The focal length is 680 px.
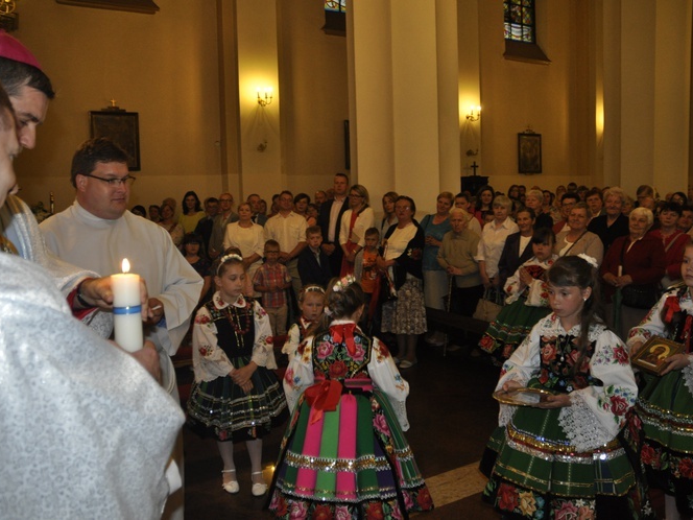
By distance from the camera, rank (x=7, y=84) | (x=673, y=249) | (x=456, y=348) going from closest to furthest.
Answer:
1. (x=7, y=84)
2. (x=673, y=249)
3. (x=456, y=348)

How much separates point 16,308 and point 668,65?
10117 mm

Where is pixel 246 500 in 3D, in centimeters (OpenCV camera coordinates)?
(-64, 155, 439)

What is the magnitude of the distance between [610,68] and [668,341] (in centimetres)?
699

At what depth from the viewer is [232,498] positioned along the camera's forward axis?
4.43 metres

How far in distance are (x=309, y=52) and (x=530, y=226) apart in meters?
9.94

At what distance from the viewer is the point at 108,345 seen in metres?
1.19

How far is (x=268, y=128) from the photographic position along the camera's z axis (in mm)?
13635

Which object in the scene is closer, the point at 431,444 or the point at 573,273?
the point at 573,273

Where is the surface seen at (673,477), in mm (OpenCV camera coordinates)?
(1788, 1189, 3700)

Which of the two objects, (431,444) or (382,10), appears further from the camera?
(382,10)

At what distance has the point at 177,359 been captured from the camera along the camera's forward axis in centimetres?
688

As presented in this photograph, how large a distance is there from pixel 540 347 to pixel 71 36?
12265 millimetres

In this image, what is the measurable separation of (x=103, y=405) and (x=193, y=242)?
285 inches

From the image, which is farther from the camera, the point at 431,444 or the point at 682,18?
the point at 682,18

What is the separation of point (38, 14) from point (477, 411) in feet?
37.0

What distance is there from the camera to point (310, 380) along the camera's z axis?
3.95 metres

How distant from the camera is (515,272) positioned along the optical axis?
686 centimetres

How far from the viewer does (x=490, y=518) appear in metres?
3.96

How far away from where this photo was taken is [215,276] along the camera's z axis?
486 cm

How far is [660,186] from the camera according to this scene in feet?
31.1

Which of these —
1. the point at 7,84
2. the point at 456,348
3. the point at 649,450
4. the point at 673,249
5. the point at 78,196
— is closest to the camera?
the point at 7,84

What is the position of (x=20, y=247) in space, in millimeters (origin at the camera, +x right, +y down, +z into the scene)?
(-973, -36, 2031)
